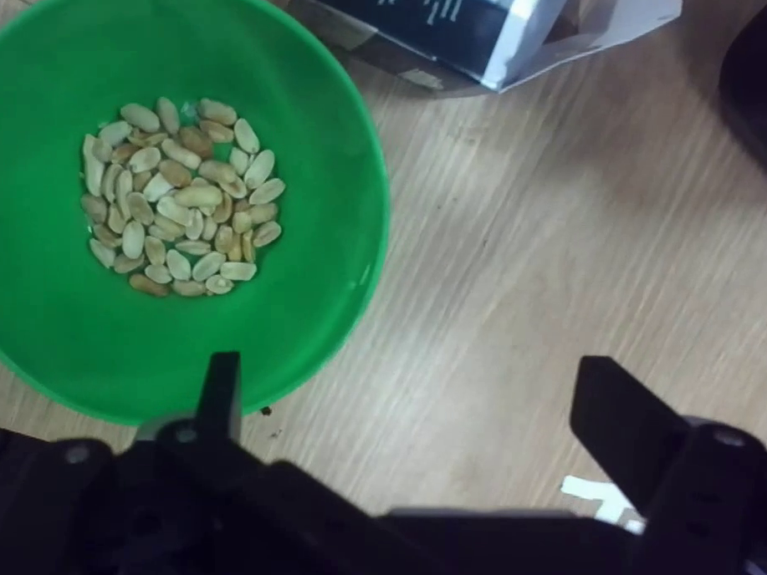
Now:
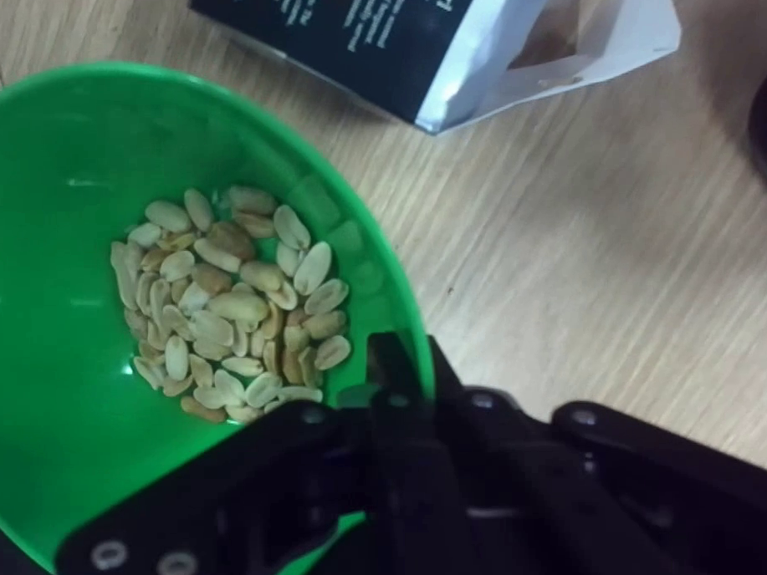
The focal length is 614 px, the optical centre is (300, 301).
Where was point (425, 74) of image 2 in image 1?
[488, 41]
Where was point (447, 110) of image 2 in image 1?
[506, 71]
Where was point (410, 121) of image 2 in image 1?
[473, 82]
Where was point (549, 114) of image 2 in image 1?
[559, 85]
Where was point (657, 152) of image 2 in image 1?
[647, 112]
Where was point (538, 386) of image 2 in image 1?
[562, 323]
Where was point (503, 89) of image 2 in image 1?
[539, 56]
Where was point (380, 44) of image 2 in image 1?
[452, 18]
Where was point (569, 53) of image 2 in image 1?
[574, 33]
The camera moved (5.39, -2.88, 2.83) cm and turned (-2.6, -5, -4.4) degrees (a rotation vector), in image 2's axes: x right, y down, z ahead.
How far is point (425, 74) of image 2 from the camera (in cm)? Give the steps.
Match in image 1: (488, 41)
Lens distortion: small
Corrected for the turn = (488, 41) rotated by (2.6, 5, 4.4) degrees = (575, 16)
Parallax in x = 575 − 425 = 150 px
Pixels from centre = 575 − 300 = 275 px
Depth = (focal length × move right − pixels from centre × move ahead) ÷ parallax = (614 × 5.39 − 275 × 2.83) ÷ 150 = (3309.46 − 778.25) ÷ 150 = 2531.21 ÷ 150 = 16.9 cm
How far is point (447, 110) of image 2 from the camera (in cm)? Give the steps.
Match in image 1: (506, 71)
Lens distortion: small
Corrected for the turn = (506, 71) rotated by (2.6, 5, 4.4) degrees = (591, 49)
Parallax in x = 591 − 447 = 144 px
Pixels from centre = 591 − 300 = 291 px
Depth = (focal length × move right − pixels from centre × move ahead) ÷ parallax = (614 × 5.39 − 291 × 2.83) ÷ 144 = (3309.46 − 823.53) ÷ 144 = 2485.93 ÷ 144 = 17.3 cm
